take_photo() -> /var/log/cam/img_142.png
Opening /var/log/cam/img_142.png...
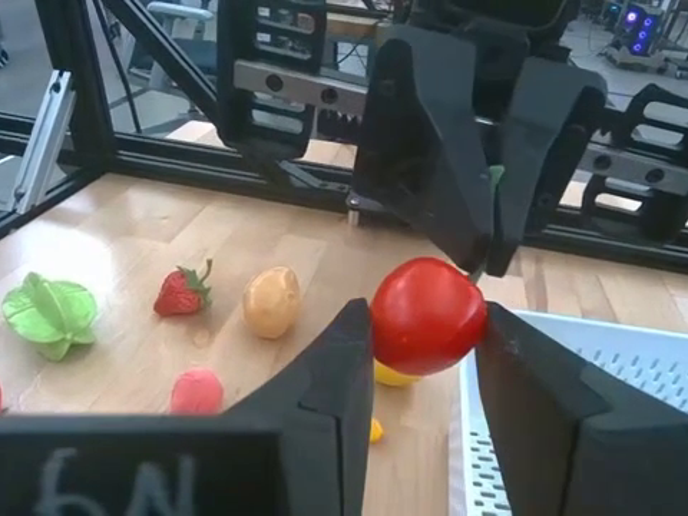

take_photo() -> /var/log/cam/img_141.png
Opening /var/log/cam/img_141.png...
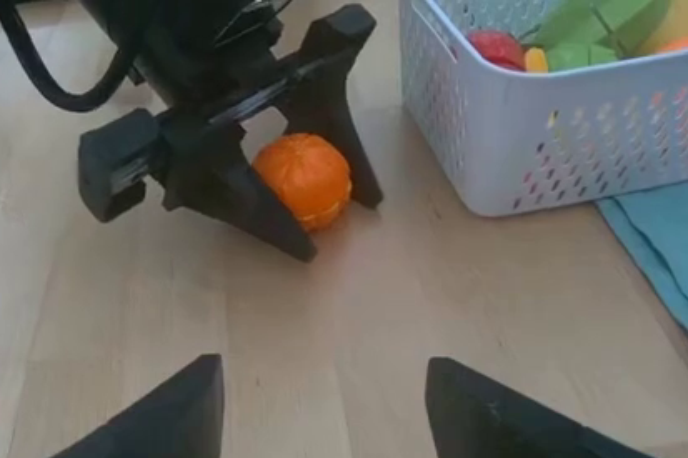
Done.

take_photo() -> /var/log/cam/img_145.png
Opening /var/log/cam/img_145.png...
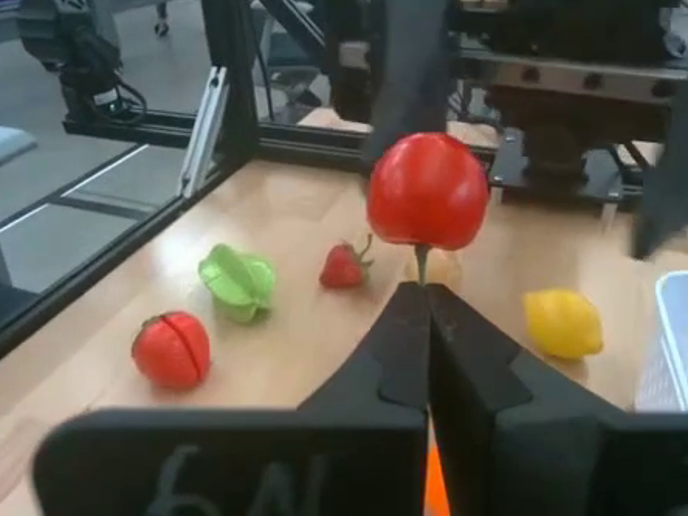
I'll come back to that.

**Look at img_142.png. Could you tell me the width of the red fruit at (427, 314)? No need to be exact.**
24 millimetres.

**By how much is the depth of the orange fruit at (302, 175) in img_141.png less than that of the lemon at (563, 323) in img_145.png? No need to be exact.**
58 millimetres.

